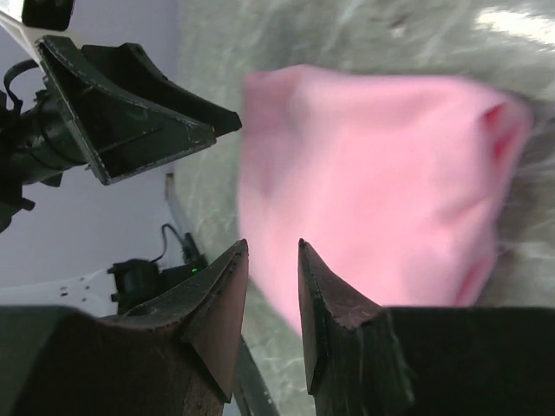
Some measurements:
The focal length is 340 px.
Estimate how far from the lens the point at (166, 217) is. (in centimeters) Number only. 85.3
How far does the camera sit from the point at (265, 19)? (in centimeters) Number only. 32.0
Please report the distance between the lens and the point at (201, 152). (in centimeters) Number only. 54.8
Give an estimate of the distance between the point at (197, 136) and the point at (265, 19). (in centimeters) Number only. 16.3
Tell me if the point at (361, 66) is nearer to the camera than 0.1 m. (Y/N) N.
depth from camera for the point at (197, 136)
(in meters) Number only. 0.231
